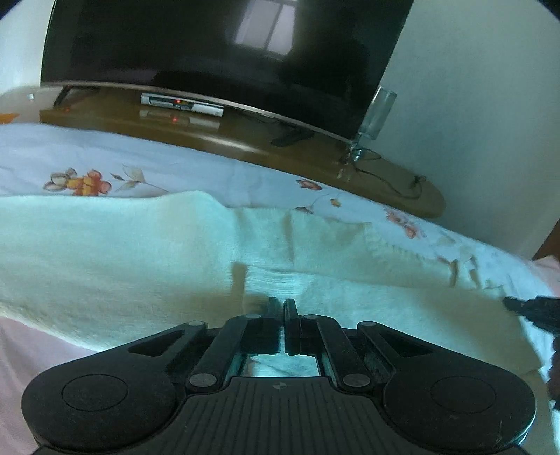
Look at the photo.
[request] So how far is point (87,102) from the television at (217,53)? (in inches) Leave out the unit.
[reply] 17.5
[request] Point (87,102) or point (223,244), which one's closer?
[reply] point (223,244)
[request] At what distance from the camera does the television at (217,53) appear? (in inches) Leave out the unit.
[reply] 21.5
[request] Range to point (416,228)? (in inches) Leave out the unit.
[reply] 12.6
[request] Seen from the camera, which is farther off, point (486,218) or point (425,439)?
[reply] point (486,218)
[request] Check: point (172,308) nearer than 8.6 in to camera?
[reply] Yep.
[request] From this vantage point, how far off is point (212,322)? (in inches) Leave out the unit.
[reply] 5.2
